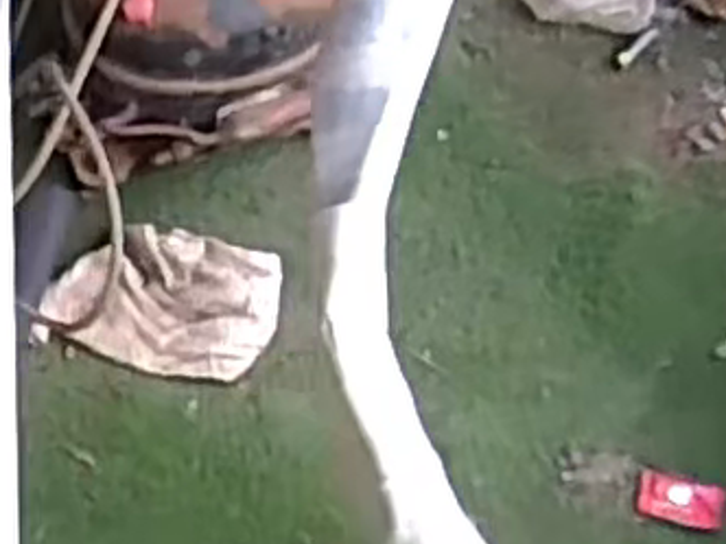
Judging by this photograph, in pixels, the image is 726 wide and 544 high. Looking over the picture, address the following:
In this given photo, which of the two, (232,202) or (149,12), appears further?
(232,202)

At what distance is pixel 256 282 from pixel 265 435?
0.335 feet

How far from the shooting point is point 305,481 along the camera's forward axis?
2.834 feet

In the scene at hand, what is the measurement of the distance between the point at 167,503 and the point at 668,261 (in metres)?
0.41

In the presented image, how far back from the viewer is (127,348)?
0.90 m

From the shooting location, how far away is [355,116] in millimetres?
653

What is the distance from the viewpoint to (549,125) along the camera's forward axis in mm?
1076

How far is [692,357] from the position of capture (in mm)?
994

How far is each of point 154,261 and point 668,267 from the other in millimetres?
363

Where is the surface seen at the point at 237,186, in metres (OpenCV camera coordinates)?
(-0.087, -0.059, 0.976)

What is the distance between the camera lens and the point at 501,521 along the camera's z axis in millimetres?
887

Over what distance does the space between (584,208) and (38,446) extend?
43.0 cm

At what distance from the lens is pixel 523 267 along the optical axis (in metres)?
1.01

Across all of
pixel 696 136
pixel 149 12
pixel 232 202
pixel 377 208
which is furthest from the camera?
pixel 696 136

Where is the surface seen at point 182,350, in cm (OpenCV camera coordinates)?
(-11.6, 5.1, 90.1)

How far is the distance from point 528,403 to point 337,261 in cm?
33.0

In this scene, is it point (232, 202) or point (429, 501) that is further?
point (232, 202)

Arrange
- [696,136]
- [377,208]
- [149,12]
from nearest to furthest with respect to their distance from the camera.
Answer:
[377,208]
[149,12]
[696,136]

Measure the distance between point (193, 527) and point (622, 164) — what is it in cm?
43.1

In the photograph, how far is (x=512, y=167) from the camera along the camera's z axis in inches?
41.18

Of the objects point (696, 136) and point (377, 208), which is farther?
point (696, 136)

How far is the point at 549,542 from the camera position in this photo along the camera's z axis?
876 millimetres

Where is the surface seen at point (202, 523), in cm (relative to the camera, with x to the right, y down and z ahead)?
(-9.7, 15.2, 84.5)
